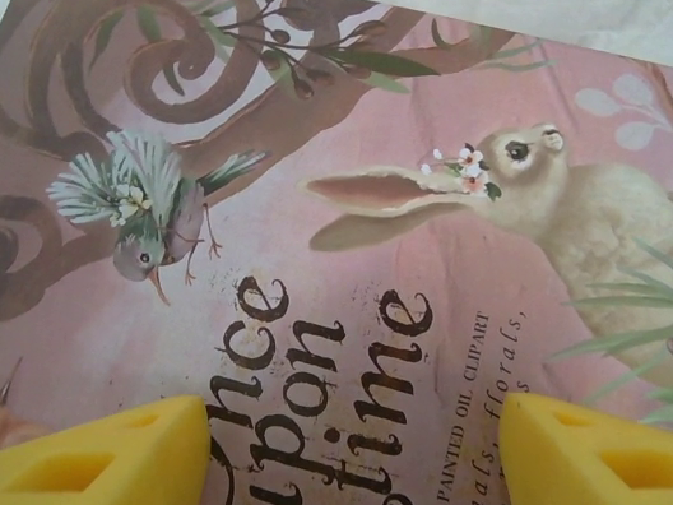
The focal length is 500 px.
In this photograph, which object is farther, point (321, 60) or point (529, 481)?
point (321, 60)

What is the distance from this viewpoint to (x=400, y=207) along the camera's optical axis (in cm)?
10.0

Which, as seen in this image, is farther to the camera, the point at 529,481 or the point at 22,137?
the point at 22,137

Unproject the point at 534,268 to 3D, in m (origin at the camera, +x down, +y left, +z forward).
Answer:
(0.003, -0.039, 0.097)

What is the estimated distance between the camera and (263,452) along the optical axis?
0.094 meters

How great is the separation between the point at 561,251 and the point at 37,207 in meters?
0.107

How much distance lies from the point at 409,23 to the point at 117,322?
0.285ft

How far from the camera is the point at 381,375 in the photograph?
95mm

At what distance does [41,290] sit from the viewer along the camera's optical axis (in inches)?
3.97

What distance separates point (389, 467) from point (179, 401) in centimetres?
3.9

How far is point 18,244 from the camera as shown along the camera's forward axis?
10.3 cm

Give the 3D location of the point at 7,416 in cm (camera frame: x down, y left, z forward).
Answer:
(3.1, 6.2, 9.7)

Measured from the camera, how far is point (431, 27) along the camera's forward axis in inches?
4.19

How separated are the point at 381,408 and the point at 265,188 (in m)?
0.049

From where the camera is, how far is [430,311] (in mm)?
97

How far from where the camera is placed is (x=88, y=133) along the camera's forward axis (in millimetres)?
106
